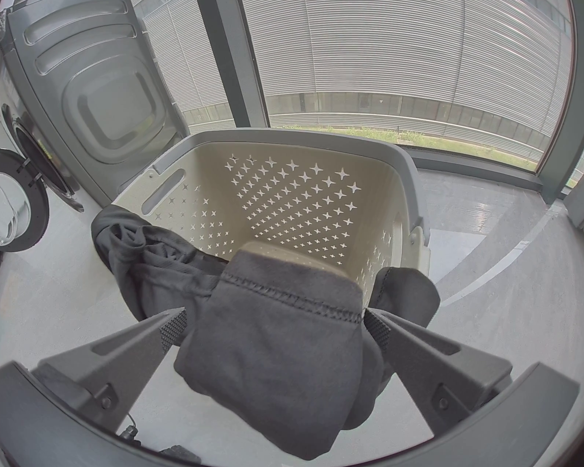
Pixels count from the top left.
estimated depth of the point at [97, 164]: 0.284 m
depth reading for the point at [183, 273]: 0.148 m
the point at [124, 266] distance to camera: 0.134 m
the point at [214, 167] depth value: 0.348 m
